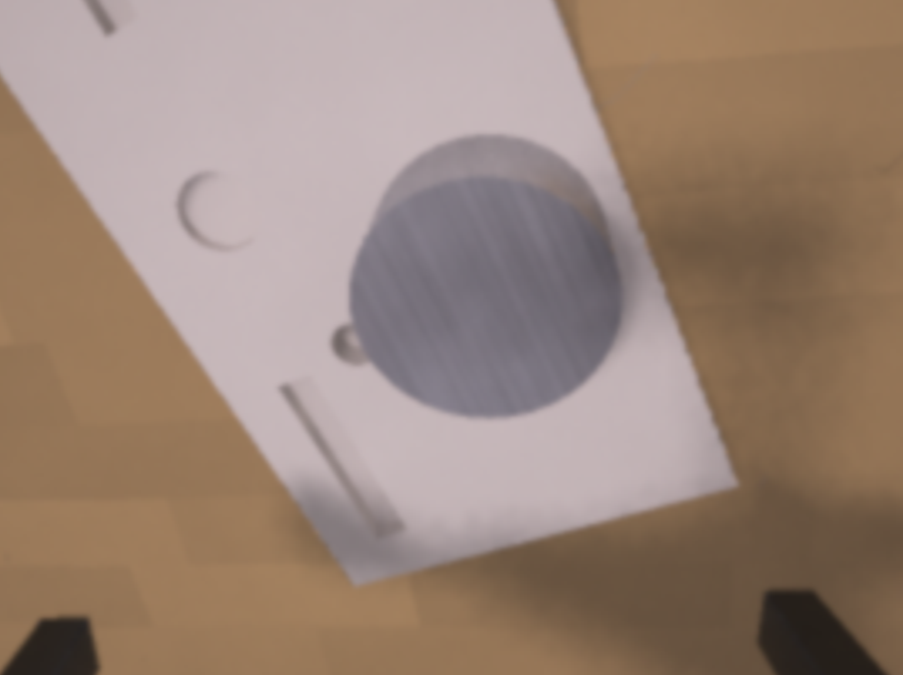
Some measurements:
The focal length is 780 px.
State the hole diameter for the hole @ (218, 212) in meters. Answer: 0.019 meters.
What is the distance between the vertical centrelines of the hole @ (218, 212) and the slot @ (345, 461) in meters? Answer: 0.072 meters.
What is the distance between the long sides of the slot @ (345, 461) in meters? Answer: 0.010 meters.
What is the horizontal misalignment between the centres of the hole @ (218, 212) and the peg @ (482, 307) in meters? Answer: 0.060 meters.
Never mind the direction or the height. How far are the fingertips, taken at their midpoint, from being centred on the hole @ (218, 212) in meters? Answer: 0.069 meters.
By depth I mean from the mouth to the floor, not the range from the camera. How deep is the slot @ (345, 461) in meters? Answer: 0.005 meters.
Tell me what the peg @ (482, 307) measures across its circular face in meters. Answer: 0.051 meters.
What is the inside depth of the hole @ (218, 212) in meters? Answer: 0.004 meters.
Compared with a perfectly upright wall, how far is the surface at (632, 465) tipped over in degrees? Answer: 90 degrees.
